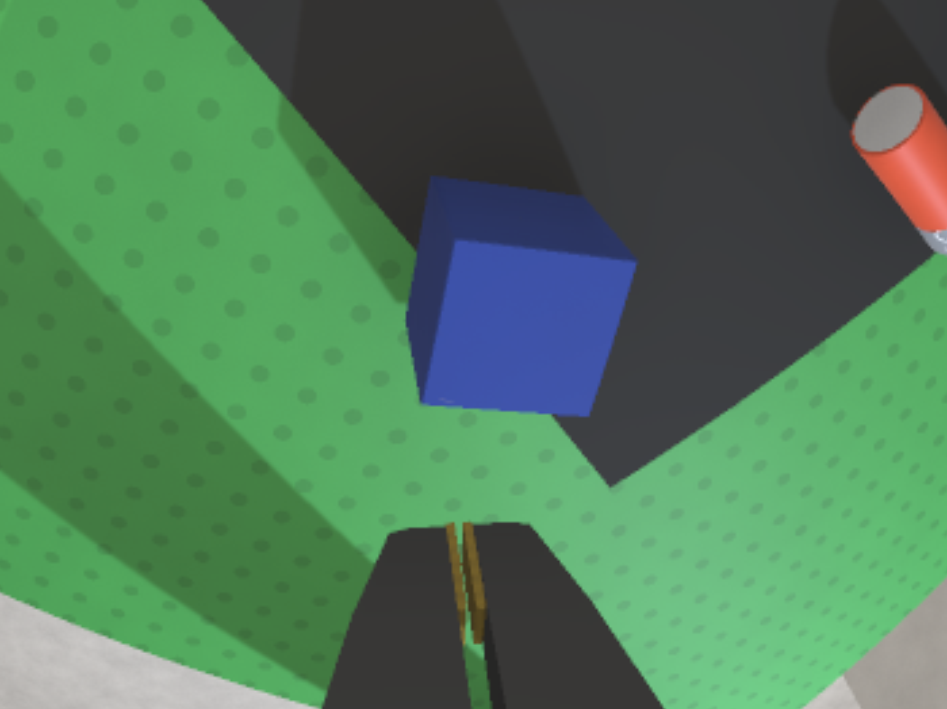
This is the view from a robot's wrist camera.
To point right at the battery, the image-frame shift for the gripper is up.
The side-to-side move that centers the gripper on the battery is five inches right.
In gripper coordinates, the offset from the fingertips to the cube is one inch right, zero inches up and three inches forward.
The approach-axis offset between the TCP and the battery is four inches.
